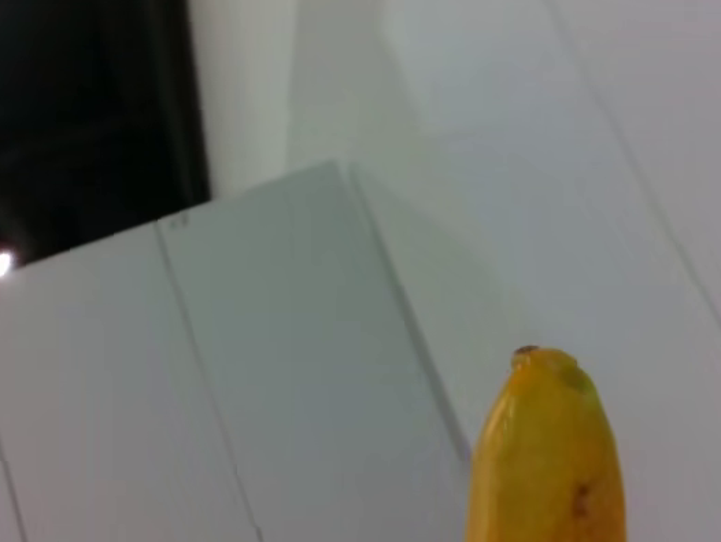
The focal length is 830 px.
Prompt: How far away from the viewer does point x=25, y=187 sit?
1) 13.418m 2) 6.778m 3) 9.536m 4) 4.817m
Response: 4

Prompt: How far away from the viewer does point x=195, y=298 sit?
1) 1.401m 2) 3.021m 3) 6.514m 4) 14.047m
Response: 1

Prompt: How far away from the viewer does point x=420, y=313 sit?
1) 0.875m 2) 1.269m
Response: 2

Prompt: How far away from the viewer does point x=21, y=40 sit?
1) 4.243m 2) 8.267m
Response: 1

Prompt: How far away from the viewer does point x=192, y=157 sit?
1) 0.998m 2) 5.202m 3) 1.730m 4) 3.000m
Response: 4

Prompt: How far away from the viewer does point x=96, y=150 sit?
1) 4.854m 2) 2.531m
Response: 1

